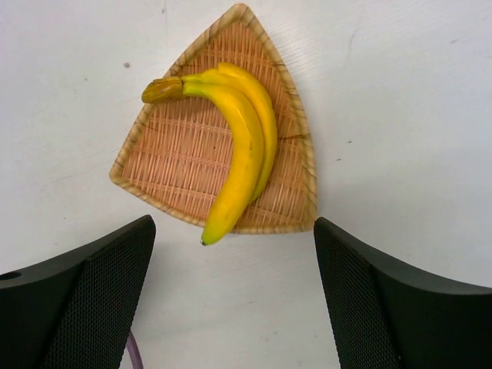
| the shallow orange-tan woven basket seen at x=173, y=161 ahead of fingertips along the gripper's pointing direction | 0.162m |
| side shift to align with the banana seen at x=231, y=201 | Left by 0.008m |
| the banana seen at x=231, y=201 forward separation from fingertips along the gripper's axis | 0.086m |
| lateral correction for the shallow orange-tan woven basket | Left by 0.079m |
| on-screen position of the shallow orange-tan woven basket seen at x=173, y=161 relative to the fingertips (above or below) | Above |
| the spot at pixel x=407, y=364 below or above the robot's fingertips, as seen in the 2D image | Below |
